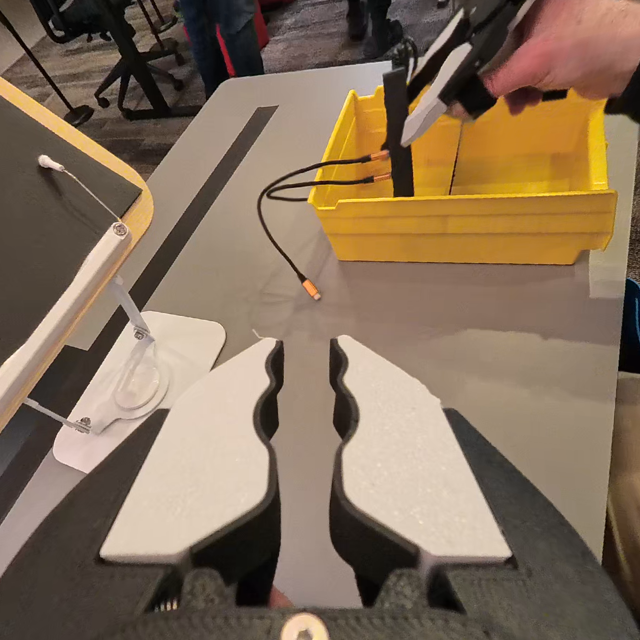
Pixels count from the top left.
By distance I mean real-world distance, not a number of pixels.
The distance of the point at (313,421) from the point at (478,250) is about 26.1 cm.
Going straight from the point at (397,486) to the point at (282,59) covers 300.9 cm.
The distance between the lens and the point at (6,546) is 39.1 cm.
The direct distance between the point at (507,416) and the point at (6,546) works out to 55.1 cm.
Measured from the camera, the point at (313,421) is 39.7 cm away.
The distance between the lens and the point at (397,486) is 7.1 cm.
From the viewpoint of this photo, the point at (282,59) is 260.8 cm away.
